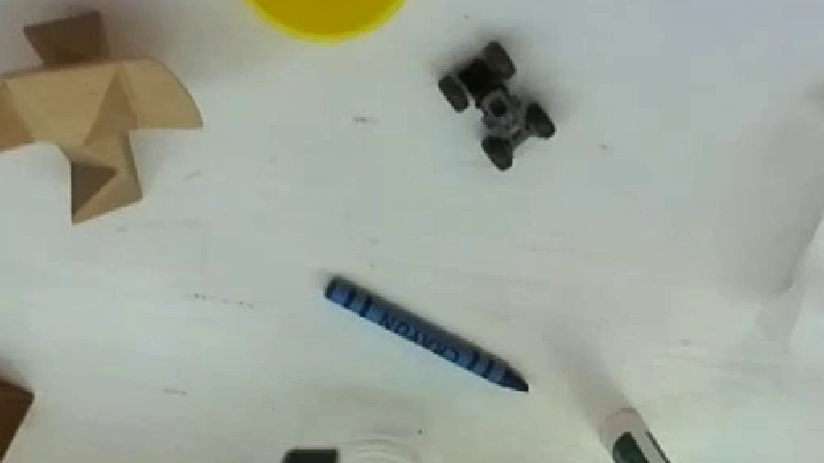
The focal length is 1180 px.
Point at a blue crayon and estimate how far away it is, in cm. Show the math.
Location: (343, 291)
Opposite edges: (327, 285), (528, 387)
Apparent span = √((528 − 327)² + (387 − 285)²) = 225 px
True span ≈ 8.4 cm
Distance from the camera = focal length × true span ÷ apparent span = 1180 × 8.4 ÷ 225 = 44.1 cm
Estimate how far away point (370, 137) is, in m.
0.41
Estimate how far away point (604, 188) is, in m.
0.42
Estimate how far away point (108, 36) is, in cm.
38.4
